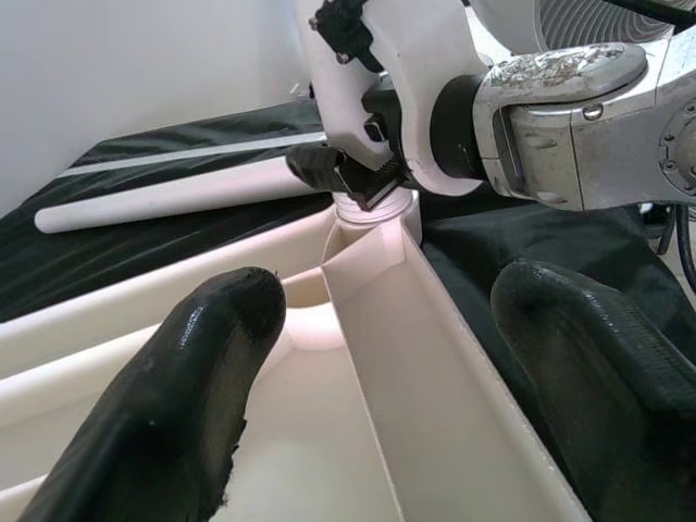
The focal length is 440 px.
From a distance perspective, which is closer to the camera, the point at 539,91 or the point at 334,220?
the point at 539,91

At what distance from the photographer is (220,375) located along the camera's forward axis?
2.68 inches

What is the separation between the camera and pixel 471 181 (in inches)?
8.29

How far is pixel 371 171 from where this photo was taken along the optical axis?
0.234 metres

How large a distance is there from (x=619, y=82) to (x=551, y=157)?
3.1 cm

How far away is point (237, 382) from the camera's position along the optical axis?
0.252 ft

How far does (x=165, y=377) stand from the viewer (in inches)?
2.36

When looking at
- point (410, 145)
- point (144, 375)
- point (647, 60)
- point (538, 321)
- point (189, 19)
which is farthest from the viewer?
point (189, 19)

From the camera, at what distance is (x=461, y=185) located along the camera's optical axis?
21.3 centimetres

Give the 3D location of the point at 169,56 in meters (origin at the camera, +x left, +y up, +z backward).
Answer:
(0.336, 0.388, -0.815)

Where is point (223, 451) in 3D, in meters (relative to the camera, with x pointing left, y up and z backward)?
(0.021, -0.031, -0.072)

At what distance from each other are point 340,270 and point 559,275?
180 mm

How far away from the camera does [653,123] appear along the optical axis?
0.439ft

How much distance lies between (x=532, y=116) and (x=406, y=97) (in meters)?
0.054

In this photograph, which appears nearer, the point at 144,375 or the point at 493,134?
the point at 144,375

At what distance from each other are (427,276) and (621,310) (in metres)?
0.163

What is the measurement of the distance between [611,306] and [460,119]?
12.7cm

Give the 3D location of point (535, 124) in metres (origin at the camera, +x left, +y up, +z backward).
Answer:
(-0.066, 0.049, -0.154)

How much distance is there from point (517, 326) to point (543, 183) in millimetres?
96

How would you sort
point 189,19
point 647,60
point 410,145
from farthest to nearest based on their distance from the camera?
point 189,19, point 410,145, point 647,60

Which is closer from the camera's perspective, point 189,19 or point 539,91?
point 539,91

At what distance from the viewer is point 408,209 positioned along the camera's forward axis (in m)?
0.275

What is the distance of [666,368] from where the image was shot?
60 mm
